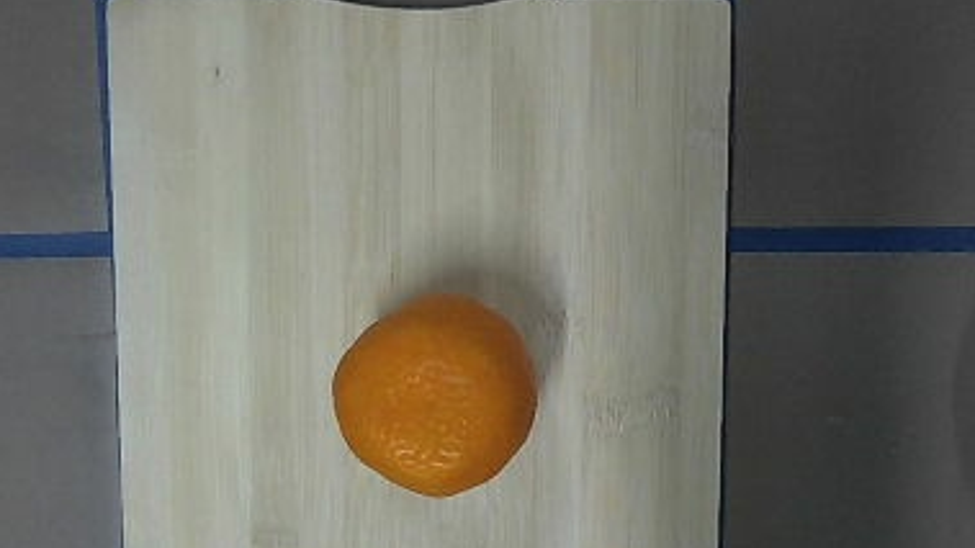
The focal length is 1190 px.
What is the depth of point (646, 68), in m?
0.46
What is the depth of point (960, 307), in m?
0.48
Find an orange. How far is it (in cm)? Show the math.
Position in the image: (436, 382)
Edge pixels: (367, 465), (507, 325)
Size in pixels = sqrt((507 - 367)^2 + (465 - 325)^2) = 198 px
Physical size ≈ 7.0 cm
Depth = focal length * physical size / size in pixels = 1190 * 7.0 / 198 = 42.1 cm
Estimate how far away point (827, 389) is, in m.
0.48
